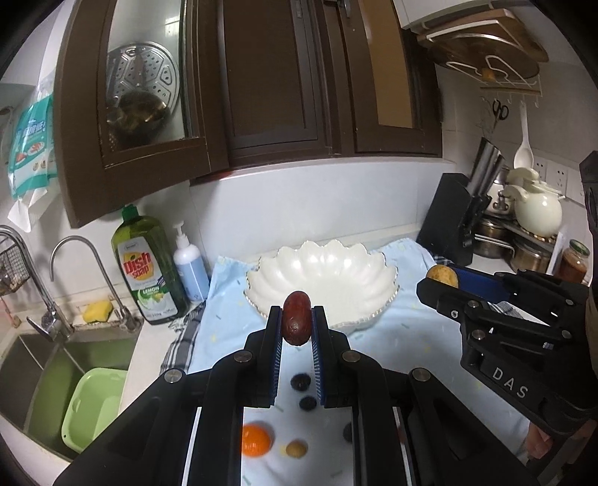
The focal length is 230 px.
[request] I'm wondering whether the brown fruit seen at (298,306) is less wide than 30 mm. Yes or no?
[reply] yes
[request] Tell me how far into the scene the large orange sits, measured from the camera. I need it in mm. Reply in plain English.
[reply] In this image, the depth of the large orange is roughly 186 mm.
[request] Need the closer of the brown fruit seen at (298,306) and the white bowl to the camera. Reply in plain English.
[reply] Of the brown fruit seen at (298,306) and the white bowl, the one in front from the camera's view is the brown fruit.
